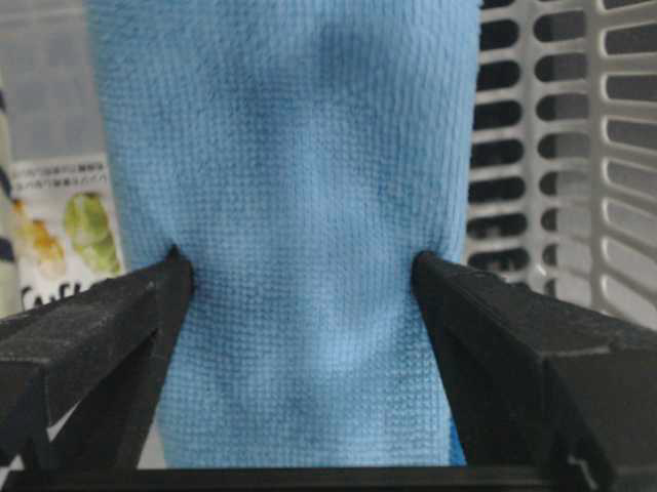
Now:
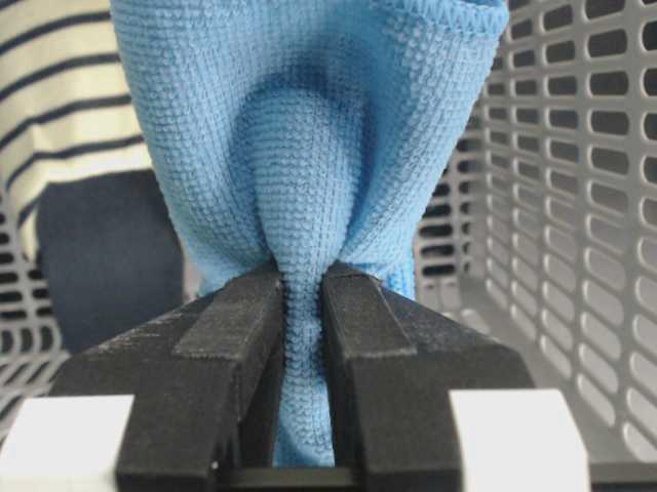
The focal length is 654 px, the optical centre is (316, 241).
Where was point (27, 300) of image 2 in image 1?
out of view
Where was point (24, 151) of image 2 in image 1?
out of view
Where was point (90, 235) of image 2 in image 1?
out of view
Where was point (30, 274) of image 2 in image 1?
out of view
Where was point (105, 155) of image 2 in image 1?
out of view
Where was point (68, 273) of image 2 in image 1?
out of view
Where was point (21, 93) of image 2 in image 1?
out of view
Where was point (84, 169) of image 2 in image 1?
out of view
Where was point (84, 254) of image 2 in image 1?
out of view
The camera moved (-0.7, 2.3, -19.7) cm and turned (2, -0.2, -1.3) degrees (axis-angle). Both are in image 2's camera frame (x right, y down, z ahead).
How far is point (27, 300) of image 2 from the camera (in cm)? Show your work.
Match in image 1: out of view, so can't triangulate
Estimated depth ≈ 46.5 cm
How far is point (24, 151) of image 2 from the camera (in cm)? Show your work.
Match in image 1: out of view, so can't triangulate
Estimated depth ≈ 37.1 cm
